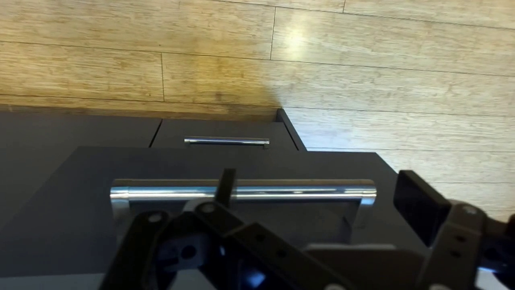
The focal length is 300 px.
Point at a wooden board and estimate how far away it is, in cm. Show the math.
Location: (326, 37)
Endpoints: (393, 67), (396, 18)
Size in the image = √((396 − 393)² + (67 − 18)²) = 49 px
Real size ≈ 13.0 cm
Distance = focal length × real size / size in the image = 300 × 13.0 / 49 = 79.6 cm
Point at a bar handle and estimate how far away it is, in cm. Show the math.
Location: (190, 139)
Endpoints: (184, 139), (269, 143)
Size in the image = √((269 − 184)² + (143 − 139)²) = 85 px
Real size ≈ 17.3 cm
Distance = focal length × real size / size in the image = 300 × 17.3 / 85 = 61.1 cm
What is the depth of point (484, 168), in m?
1.08
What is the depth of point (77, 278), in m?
0.25
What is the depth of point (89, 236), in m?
0.28
